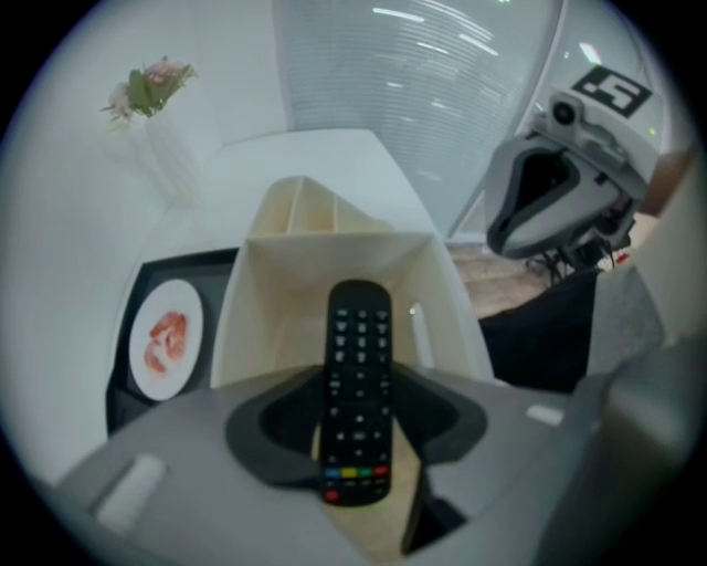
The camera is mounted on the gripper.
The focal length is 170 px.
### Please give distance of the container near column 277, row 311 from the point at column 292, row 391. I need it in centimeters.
8.4 centimeters

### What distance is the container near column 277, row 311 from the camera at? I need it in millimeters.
132 millimeters

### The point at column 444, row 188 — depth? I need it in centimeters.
83.0 centimeters

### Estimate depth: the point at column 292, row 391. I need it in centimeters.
6.1 centimeters

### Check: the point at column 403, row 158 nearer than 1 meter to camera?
yes

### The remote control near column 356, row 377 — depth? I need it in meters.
0.095 meters

